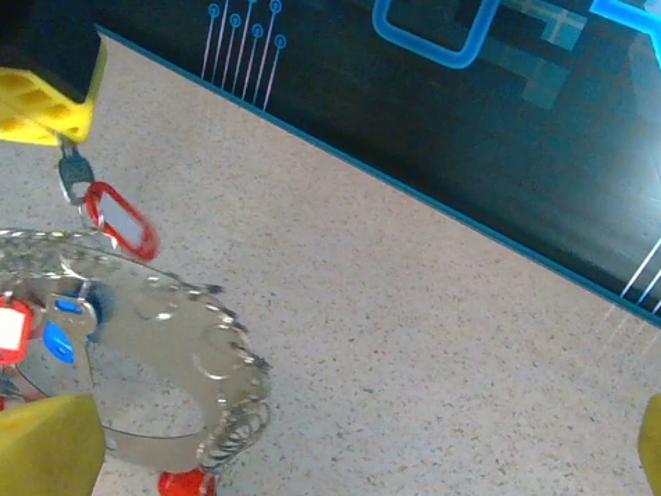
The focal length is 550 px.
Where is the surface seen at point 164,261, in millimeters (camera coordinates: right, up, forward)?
(-129, -10, 433)

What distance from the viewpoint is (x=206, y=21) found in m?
0.73

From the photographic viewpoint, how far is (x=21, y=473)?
7.9 centimetres

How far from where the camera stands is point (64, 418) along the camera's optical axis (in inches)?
3.48

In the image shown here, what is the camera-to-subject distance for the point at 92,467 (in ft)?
0.32

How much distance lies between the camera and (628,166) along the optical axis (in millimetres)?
535

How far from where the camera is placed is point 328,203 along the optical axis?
1.853 ft

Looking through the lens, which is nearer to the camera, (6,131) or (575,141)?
(6,131)

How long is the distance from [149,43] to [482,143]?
51.1 cm

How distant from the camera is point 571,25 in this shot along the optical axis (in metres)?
0.51

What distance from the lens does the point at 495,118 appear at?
585 millimetres

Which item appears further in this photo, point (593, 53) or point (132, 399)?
point (593, 53)

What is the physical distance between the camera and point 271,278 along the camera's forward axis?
0.45 m

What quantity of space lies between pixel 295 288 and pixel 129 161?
218 millimetres

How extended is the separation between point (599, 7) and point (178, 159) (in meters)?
0.44

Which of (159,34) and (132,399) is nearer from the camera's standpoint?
(132,399)

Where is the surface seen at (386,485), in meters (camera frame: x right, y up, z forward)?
(0.034, -0.141, 0.328)

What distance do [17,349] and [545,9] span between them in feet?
1.72

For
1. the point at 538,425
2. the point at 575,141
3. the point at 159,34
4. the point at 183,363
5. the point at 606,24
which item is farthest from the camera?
the point at 159,34

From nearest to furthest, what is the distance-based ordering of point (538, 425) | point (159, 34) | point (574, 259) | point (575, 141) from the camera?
point (538, 425)
point (575, 141)
point (574, 259)
point (159, 34)

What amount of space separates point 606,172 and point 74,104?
0.52 m

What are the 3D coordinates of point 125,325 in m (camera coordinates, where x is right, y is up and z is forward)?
(-0.090, -0.034, 0.246)

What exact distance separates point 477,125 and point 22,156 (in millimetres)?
455
